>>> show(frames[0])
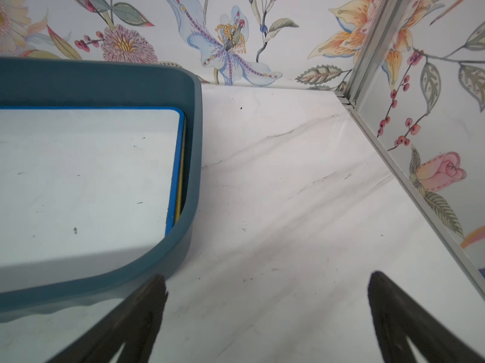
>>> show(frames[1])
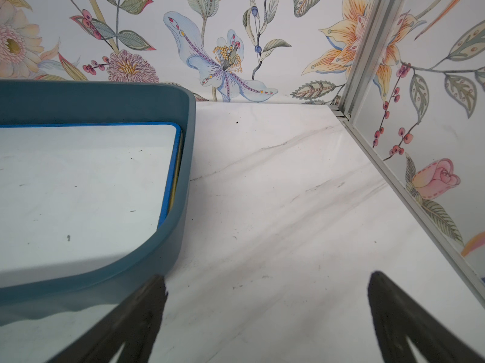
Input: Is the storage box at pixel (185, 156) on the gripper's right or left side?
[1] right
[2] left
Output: [2]
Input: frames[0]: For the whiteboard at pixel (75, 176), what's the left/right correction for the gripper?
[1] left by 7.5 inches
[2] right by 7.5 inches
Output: [1]
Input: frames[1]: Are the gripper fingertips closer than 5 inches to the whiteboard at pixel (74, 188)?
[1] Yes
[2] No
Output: [2]
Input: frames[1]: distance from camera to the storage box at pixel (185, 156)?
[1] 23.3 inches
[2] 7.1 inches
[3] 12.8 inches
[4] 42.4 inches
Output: [2]
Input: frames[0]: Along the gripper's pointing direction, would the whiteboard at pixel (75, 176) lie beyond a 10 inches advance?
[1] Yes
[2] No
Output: [2]
